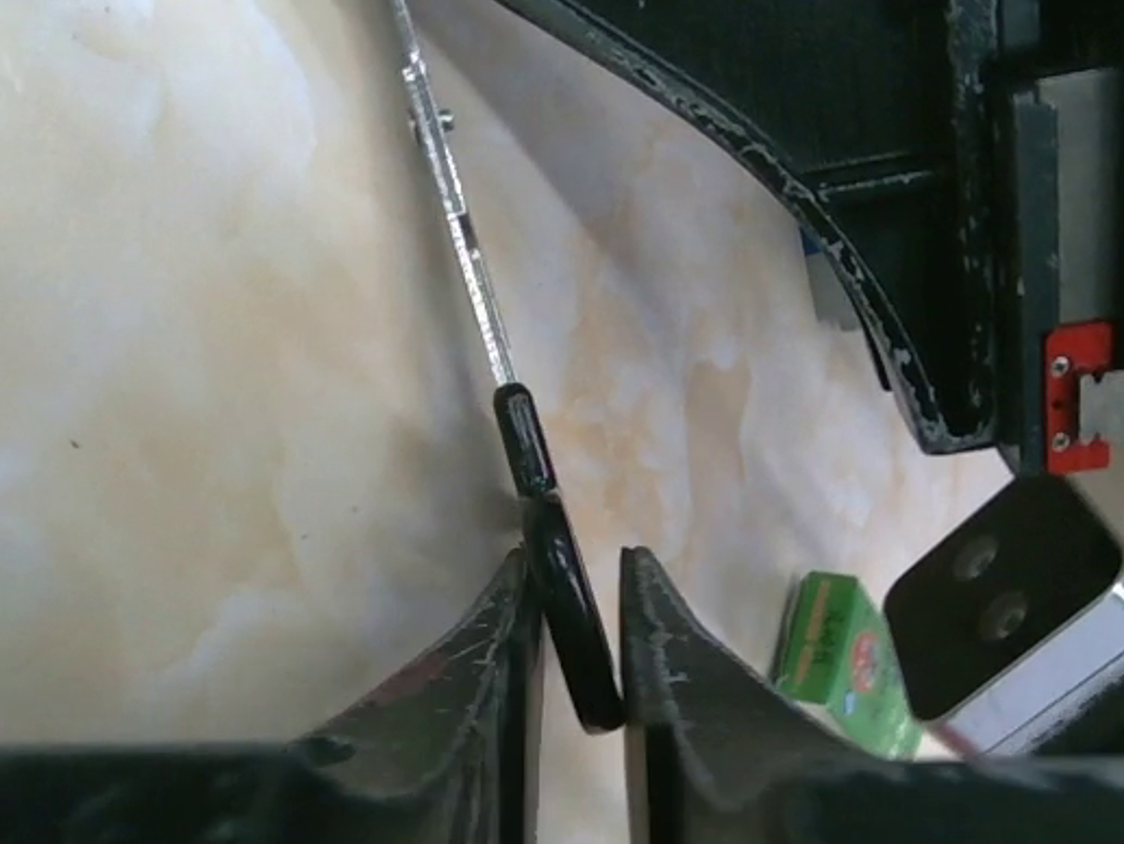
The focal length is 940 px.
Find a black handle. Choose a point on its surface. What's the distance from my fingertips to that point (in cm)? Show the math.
Where the fingertips would meet: at (584, 576), depth: about 14.9 cm
Black handle: at (559, 579), depth: about 14.1 cm
Ahead = object depth - fingertip depth = 14.1 - 14.9 = -0.8 cm
Right of the fingertips: about -0.3 cm
Down from the fingertips: about -0.1 cm
Total distance = sqrt(ahead^2 + right^2 + down^2) = sqrt((-0.8)^2 + (-0.3)^2 + (-0.1)^2) = 0.9 cm
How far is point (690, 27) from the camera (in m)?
0.12
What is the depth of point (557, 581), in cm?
14.0
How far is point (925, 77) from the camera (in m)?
0.12
